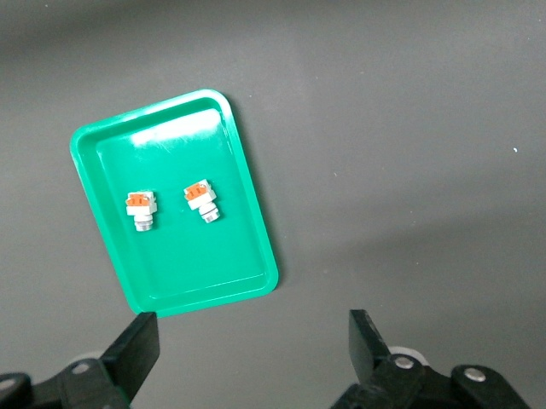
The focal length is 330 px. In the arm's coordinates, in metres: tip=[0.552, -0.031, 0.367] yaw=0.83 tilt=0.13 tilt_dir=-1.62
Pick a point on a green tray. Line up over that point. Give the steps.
Green tray: at (180, 276)
Going straight down, the gripper lands at: (292, 207)
Error right in the picture ~ -0.196 m
Error up in the picture ~ -0.121 m
Picture right, in the arm's axes = (cos(yaw), sin(yaw)) = (cos(0.83), sin(0.83)) = (0.675, 0.738)
Picture up, in the arm's axes = (-sin(yaw), cos(yaw)) = (-0.738, 0.675)
Move = error right * picture right + error up * picture up = -0.196 * (0.675, 0.738) + (-0.121) * (-0.738, 0.675) = (-0.043, -0.226) m
Target = tip + move = (0.552, -0.031) + (-0.043, -0.226) = (0.509, -0.257) m
Distance to move = sqrt((-0.043)**2 + (-0.226)**2) = 0.230 m
Lined up to begin with (within 0.02 m)? 0.230 >= 0.02, so no
